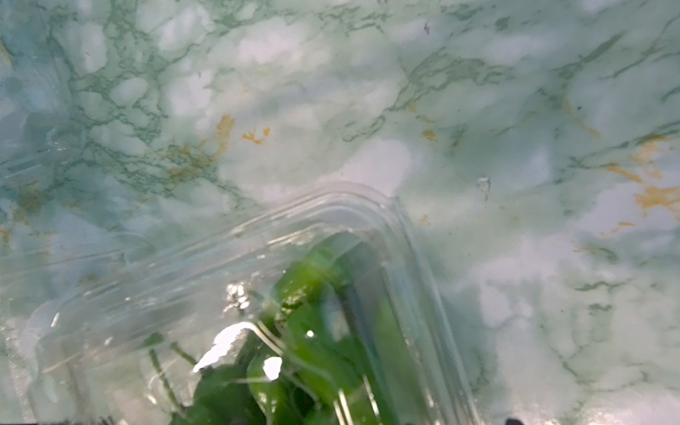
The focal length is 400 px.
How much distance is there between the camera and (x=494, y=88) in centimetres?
12.9

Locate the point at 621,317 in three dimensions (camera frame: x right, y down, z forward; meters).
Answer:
(0.090, 0.031, 0.121)

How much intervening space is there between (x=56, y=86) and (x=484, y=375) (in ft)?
0.758

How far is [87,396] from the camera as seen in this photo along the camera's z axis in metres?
0.218

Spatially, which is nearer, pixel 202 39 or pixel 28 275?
pixel 202 39

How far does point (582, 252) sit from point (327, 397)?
0.092 meters

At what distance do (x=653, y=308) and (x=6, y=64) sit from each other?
30.2 cm

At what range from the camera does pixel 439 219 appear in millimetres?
140

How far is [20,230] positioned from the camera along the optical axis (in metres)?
0.226

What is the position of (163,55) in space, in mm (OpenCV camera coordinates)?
(-76, -64, 177)

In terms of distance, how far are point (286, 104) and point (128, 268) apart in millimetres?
112

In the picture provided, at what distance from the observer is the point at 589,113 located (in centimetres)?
11.9

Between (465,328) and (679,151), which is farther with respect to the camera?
(465,328)

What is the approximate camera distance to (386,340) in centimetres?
15.0

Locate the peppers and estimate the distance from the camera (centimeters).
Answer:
(315,409), 12.7 centimeters

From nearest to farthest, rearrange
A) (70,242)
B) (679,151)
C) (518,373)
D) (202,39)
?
(679,151), (518,373), (202,39), (70,242)

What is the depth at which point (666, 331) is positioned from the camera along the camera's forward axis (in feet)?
0.384

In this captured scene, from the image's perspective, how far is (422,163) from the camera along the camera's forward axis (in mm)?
140
